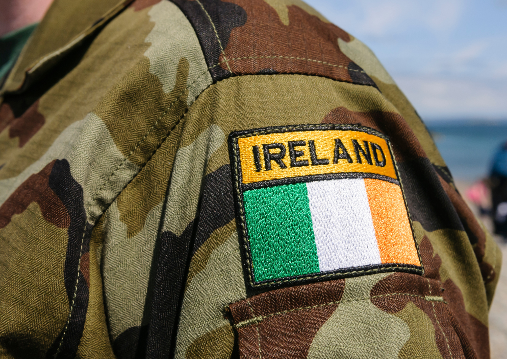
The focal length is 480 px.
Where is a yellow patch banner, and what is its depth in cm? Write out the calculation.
Location: (312, 154)
Edge pixels: (239, 156), (390, 153)
Size in pixels = √((390 - 239)² + (156 - 153)²) = 151 px
True size ≈ 7.3 cm
Depth = focal length · true size / size in pixels = 480 · 7.3 / 151 = 23.2 cm
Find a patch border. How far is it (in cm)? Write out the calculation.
Location: (300, 180)
Edge pixels: (227, 143), (421, 274)
Size in pixels = √((421 - 227)² + (274 - 143)²) = 234 px
True size ≈ 11.2 cm
Depth = focal length · true size / size in pixels = 480 · 11.2 / 234 = 23.0 cm
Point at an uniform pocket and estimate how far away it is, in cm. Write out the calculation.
Location: (349, 319)
Edge pixels: (233, 321), (448, 317)
Size in pixels = √((448 - 233)² + (321 - 317)²) = 215 px
True size ≈ 9.9 cm
Depth = focal length · true size / size in pixels = 480 · 9.9 / 215 = 22.1 cm
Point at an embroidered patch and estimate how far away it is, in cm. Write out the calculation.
Location: (319, 203)
Edge pixels: (231, 167), (415, 243)
Size in pixels = √((415 - 231)² + (243 - 167)²) = 199 px
True size ≈ 9.5 cm
Depth = focal length · true size / size in pixels = 480 · 9.5 / 199 = 22.9 cm
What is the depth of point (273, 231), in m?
0.223
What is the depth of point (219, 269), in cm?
22.8
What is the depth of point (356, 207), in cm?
22.8
